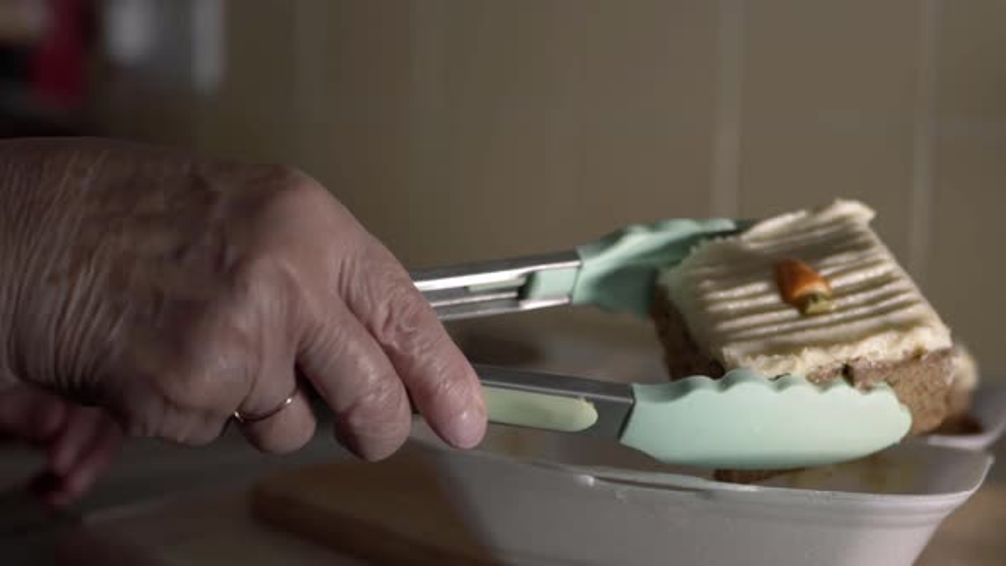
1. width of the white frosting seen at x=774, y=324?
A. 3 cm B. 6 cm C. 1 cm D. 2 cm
B.
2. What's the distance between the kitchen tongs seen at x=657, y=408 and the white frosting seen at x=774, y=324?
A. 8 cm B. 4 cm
A.
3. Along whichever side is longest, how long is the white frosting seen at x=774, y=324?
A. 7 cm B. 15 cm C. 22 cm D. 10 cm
D.
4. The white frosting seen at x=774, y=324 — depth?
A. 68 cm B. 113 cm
A.
